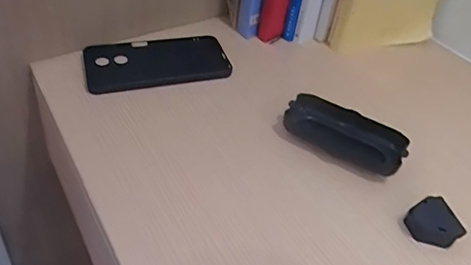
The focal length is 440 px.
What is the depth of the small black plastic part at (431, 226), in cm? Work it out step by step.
Opposite edges: (417, 203), (449, 247)
Real size ≈ 4.4 cm
Size in pixels = √((449 - 417)² + (247 - 203)²) = 54 px
Distance from the camera = focal length × real size / size in pixels = 440 × 4.4 / 54 = 35.9 cm
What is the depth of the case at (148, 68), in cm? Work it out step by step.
Opposite edges: (84, 72), (226, 55)
Real size ≈ 16.9 cm
Size in pixels = √((226 - 84)² + (72 - 55)²) = 143 px
Distance from the camera = focal length × real size / size in pixels = 440 × 16.9 / 143 = 52.0 cm
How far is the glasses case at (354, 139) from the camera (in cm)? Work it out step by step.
Opposite edges: (288, 102), (406, 157)
Real size ≈ 12.7 cm
Size in pixels = √((406 - 288)² + (157 - 102)²) = 130 px
Distance from the camera = focal length × real size / size in pixels = 440 × 12.7 / 130 = 43.0 cm
